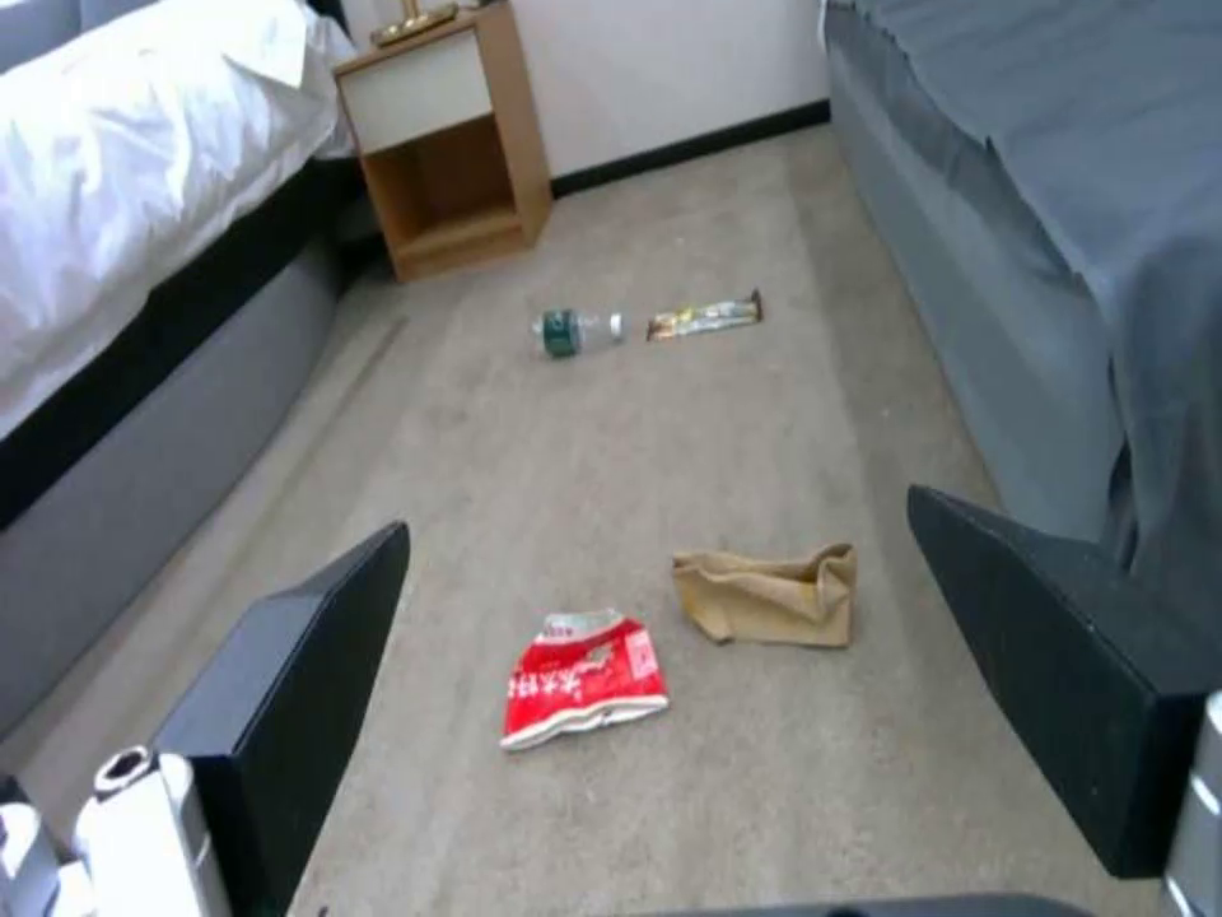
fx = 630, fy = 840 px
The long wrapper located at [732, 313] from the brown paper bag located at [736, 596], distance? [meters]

0.578

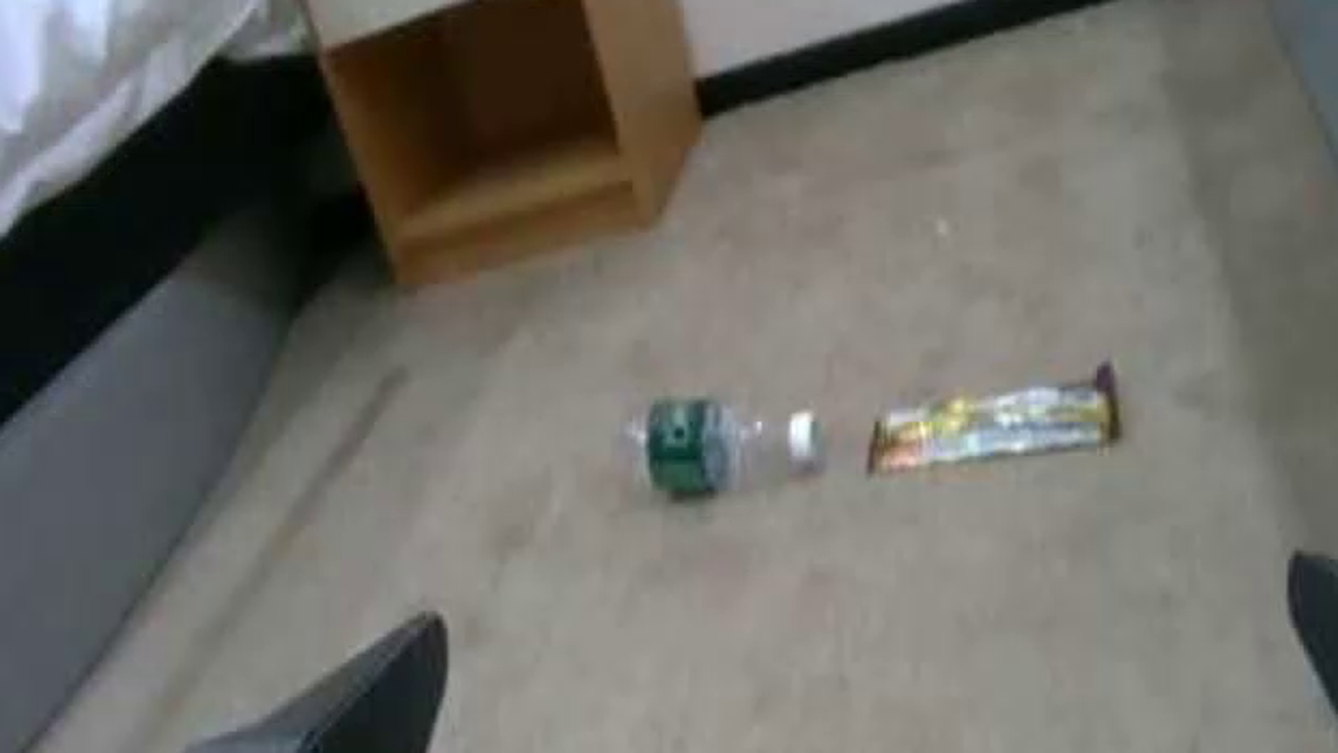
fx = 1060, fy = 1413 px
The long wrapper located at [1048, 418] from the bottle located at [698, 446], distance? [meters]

0.294

